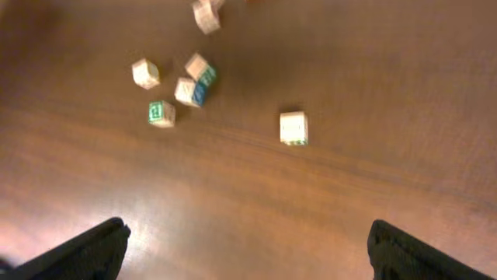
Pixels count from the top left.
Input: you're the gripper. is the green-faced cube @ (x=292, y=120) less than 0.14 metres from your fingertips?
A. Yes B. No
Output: B
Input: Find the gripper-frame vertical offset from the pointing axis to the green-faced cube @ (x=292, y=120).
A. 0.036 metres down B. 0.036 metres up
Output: A
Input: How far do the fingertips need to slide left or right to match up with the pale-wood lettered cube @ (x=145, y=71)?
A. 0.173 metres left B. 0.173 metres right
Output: A
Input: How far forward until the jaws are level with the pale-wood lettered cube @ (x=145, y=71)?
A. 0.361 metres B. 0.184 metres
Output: A
